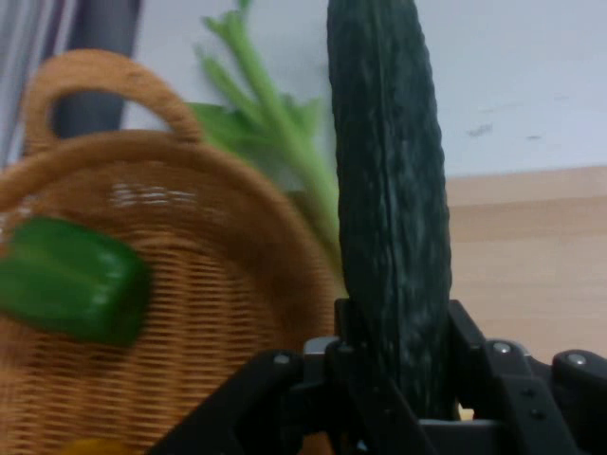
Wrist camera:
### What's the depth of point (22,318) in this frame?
33 cm.

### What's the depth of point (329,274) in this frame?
31 cm.

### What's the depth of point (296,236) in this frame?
32 cm.

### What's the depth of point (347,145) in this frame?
16 cm.

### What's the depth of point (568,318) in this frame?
32 cm.

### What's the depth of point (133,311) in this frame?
35 cm.

